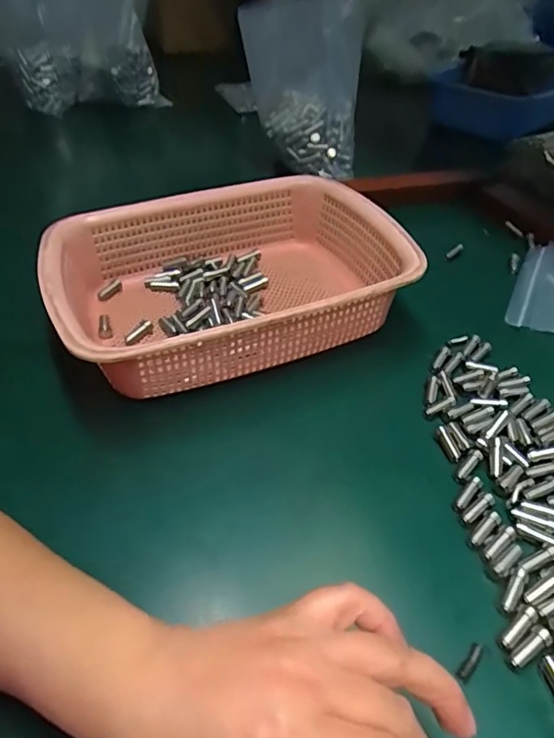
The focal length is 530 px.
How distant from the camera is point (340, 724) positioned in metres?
0.18

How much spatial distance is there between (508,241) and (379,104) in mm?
635

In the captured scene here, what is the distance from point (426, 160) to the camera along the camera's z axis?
876 millimetres

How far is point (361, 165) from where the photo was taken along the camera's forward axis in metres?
1.19

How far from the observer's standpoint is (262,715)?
0.18 meters

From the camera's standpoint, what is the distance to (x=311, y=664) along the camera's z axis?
0.19 metres

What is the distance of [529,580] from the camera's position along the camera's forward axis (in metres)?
0.30

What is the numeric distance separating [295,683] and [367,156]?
117.9cm

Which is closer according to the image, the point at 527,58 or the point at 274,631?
the point at 274,631

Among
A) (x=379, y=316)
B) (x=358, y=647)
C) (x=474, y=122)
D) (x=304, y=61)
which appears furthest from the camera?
(x=474, y=122)

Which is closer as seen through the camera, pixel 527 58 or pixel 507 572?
pixel 507 572

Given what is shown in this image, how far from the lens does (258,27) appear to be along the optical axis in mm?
584

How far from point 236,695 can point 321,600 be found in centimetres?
5.5

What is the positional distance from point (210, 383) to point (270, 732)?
275mm

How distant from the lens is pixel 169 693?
0.20m

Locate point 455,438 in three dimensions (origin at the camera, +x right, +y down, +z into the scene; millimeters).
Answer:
(129, 50, 382)

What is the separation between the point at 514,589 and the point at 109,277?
1.442ft

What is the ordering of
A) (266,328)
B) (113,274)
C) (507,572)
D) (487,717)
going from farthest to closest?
(113,274) > (266,328) > (507,572) > (487,717)

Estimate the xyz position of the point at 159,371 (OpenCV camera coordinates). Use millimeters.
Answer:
(-87, 1, 388)

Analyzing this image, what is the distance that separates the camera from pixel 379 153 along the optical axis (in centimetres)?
119.8

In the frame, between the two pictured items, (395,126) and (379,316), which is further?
(395,126)

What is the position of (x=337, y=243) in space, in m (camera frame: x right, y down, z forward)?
(0.061, -0.125, 0.523)

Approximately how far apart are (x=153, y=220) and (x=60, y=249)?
9.0 cm
